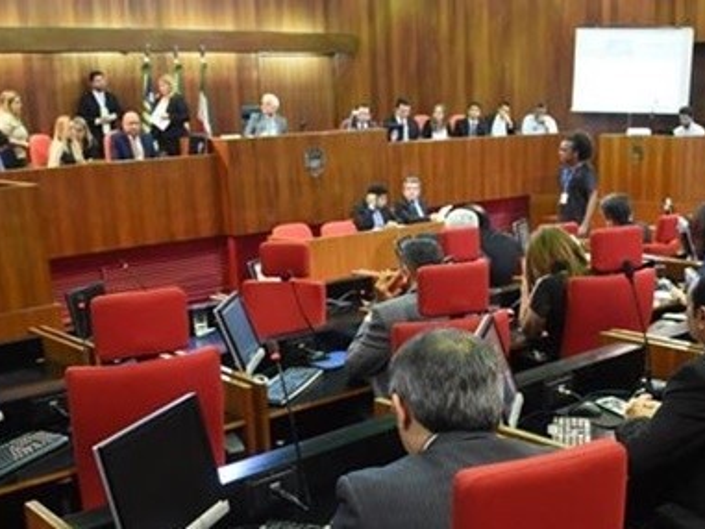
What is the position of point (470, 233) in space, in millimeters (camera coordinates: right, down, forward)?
(701, -181, 5559)

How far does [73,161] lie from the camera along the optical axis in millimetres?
7673

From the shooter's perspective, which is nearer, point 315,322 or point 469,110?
point 315,322

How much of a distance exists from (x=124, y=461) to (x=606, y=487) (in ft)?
3.40

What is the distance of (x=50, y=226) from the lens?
7.23 meters

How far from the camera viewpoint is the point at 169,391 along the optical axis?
3.01 metres

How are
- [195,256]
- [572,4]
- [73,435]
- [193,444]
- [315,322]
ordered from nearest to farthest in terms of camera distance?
[193,444] < [73,435] < [315,322] < [195,256] < [572,4]

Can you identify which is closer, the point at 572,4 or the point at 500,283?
the point at 500,283

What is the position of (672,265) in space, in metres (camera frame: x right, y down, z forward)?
(1.96, 0.01, 5.70)

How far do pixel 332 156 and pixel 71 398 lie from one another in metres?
5.94

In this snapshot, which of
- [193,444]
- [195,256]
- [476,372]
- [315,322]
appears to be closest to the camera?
[476,372]

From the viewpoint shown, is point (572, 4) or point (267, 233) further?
point (572, 4)

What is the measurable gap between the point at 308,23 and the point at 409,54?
1.33 m

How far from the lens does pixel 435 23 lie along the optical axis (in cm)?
1177

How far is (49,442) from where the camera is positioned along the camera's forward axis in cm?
328

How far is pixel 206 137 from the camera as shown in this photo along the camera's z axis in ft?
27.6

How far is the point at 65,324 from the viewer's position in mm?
6661

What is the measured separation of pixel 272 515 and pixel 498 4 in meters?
10.4

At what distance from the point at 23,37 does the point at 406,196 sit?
4.09 meters

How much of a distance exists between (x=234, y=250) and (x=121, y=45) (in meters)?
3.02

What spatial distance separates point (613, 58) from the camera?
38.6ft

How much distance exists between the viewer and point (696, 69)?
12.5 meters

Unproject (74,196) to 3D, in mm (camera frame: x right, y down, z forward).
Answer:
(-2121, -517, 7373)
